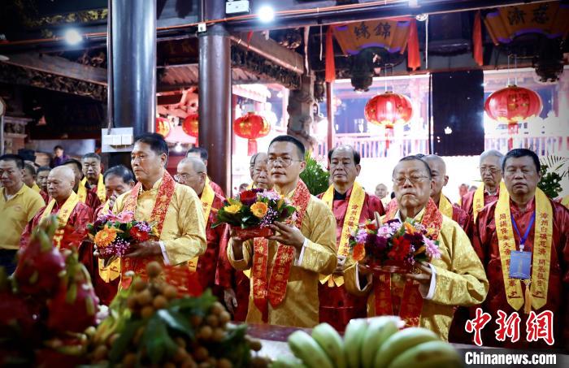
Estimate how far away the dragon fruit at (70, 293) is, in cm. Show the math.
Opposite edges: (73, 253), (73, 332)
Physical size ≈ 18.8 cm
Size in pixels = 332 − 253 = 79 px
Focal length ≈ 540 px
Distance = focal length × physical size ÷ size in pixels = 540 × 18.8 ÷ 79 = 128.5 cm
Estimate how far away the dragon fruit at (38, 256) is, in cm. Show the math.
Opposite edges: (53, 216), (27, 295)
Physical size ≈ 19.6 cm
Size in pixels = √((53 − 27)² + (295 − 216)²) = 83 px
Distance = focal length × physical size ÷ size in pixels = 540 × 19.6 ÷ 83 = 127.5 cm
